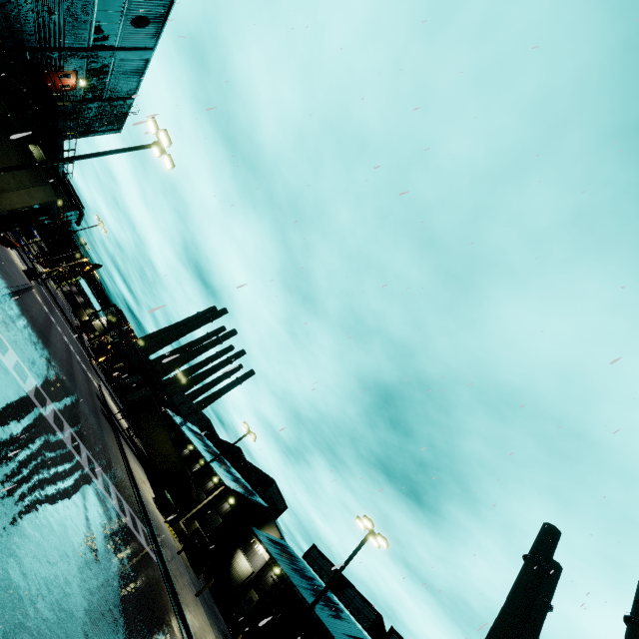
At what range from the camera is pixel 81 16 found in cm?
1794

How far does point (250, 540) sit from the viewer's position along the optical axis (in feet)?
112

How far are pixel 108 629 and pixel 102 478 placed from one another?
33.4ft

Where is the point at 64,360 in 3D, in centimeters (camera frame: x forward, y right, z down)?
(2811, -2244, 365)

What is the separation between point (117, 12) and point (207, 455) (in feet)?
130

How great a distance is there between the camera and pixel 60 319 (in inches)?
1982

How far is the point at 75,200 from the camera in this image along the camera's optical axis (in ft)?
256

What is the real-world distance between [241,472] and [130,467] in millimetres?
17986

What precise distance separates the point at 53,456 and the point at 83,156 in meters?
13.0

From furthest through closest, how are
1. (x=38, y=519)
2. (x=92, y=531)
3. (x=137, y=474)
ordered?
(x=137, y=474)
(x=92, y=531)
(x=38, y=519)

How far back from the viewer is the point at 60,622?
250 inches

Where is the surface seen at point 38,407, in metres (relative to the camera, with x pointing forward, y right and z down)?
(13.15, -11.57, 3.64)

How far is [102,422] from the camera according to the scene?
91.5ft

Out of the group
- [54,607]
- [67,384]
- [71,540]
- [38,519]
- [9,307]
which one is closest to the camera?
[54,607]

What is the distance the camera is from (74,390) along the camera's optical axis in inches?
940

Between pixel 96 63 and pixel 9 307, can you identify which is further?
pixel 96 63

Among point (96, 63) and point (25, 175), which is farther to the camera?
point (96, 63)

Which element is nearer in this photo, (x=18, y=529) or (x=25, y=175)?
(x=18, y=529)

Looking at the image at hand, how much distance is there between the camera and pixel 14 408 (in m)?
10.6

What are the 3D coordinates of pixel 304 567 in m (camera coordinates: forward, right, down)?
(33.12, -1.60, 25.72)

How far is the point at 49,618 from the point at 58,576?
1371mm

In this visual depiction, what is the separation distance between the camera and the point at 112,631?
8086 millimetres

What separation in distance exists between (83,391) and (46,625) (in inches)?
1066
